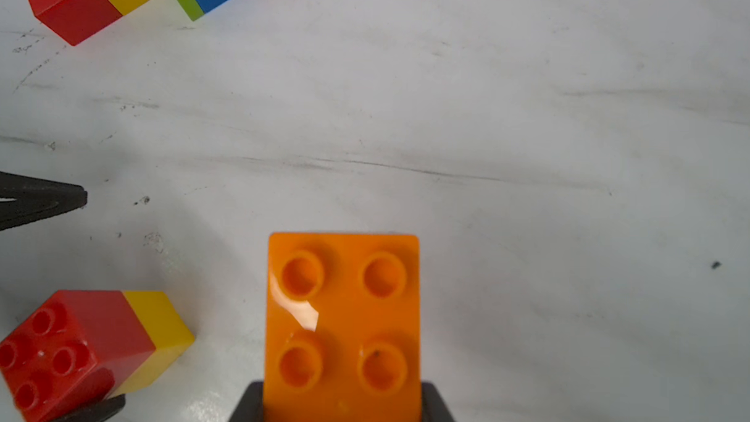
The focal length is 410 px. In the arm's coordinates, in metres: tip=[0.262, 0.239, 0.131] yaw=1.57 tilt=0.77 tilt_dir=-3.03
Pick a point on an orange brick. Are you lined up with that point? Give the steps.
Orange brick: pixel (342, 401)
Going straight down, the gripper lands at: (342, 415)
Error right in the image ≈ 0.002 m
Error up in the image ≈ 0.006 m
Image right, in the arm's axes = (cos(yaw), sin(yaw)) = (cos(1.57), sin(1.57)) = (0.001, 1.000)
Image up, in the arm's axes = (-sin(yaw), cos(yaw)) = (-1.000, 0.001)
Move = error right × image right + error up × image up = 0.002 × (0.001, 1.000) + 0.006 × (-1.000, 0.001) = (-0.006, 0.002) m
New position = tip + move = (0.262, 0.239) + (-0.006, 0.002) = (0.256, 0.241) m
Length of the move = √((-0.006)² + 0.002²) = 0.006 m
Lined up (within 0.02 m)? 0.006 < 0.02, so yes
